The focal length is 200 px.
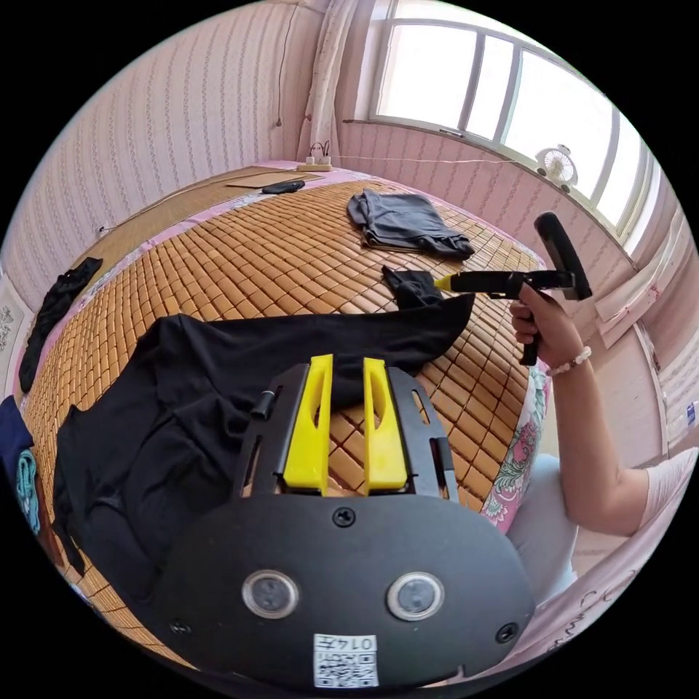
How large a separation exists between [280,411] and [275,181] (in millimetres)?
994

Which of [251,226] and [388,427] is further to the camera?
[251,226]

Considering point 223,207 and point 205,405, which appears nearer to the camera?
point 205,405

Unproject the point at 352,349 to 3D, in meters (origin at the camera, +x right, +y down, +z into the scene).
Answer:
(0.001, -0.009, 0.233)

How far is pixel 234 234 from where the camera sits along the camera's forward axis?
1.217 ft

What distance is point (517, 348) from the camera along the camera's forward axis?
0.27 metres

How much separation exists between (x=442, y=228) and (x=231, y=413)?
56.1 cm

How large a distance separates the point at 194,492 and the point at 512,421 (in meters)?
0.34

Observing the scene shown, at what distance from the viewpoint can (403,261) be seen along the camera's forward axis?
1.132 feet

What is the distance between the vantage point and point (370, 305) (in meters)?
0.28

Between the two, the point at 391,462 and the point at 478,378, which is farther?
the point at 478,378

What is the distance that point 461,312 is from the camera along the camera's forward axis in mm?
241

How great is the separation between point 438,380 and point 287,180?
0.97 m

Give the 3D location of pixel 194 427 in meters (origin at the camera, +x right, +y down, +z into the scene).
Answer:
(-0.143, 0.063, 0.148)

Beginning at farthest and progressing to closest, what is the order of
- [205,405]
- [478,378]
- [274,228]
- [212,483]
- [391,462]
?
[274,228] > [478,378] > [205,405] > [212,483] > [391,462]

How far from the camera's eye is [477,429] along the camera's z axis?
0.19 m

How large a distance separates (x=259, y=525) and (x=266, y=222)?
0.55m

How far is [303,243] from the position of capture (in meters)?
0.36

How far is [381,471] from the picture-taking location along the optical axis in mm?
64

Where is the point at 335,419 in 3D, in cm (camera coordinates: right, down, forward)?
(-1.6, 5.9, 19.0)

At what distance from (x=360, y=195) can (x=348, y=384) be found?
0.56 m

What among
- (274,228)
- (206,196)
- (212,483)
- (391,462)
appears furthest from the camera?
(206,196)

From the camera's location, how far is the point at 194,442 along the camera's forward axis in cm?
14.2
